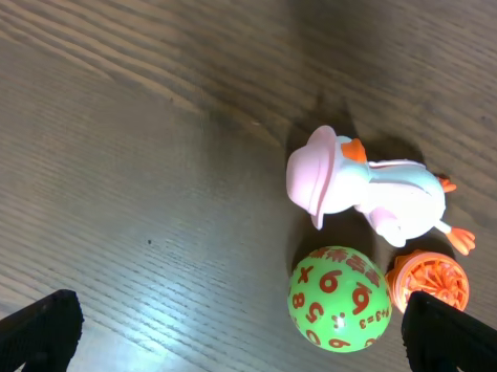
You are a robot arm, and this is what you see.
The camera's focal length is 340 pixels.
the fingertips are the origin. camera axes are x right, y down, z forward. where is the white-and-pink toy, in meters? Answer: [0.102, -0.033, 0.121]
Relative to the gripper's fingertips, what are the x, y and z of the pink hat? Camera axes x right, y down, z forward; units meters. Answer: [0.049, -0.044, 0.122]
